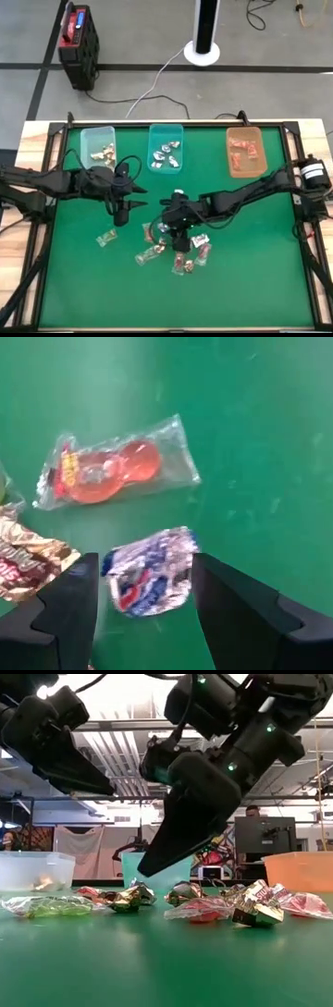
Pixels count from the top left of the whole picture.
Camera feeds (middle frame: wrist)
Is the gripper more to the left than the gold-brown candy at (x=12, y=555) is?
No.
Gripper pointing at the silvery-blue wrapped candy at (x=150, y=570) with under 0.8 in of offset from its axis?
Yes.
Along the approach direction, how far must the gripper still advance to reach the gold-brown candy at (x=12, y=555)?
0.8 in.
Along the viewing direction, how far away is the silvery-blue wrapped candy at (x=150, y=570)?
5.0 in.
